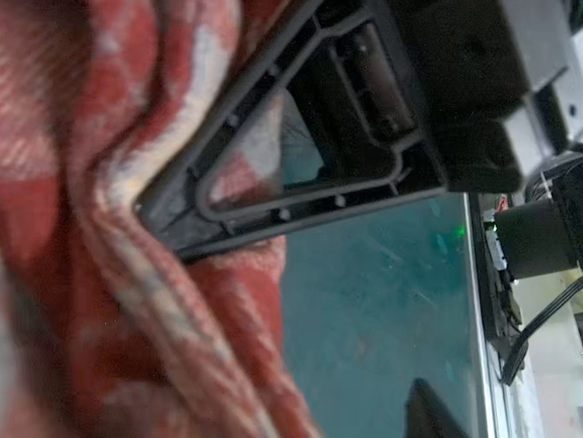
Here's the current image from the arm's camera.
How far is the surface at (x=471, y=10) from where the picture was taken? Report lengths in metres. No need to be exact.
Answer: 0.09 m
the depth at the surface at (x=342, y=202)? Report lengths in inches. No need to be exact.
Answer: 4 in
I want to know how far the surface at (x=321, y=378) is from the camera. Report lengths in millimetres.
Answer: 149 mm
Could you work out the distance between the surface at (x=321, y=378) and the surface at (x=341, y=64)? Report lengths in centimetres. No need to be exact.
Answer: 10 cm
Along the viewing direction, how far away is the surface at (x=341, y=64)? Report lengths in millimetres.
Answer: 109 mm
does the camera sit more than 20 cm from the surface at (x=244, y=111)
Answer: No
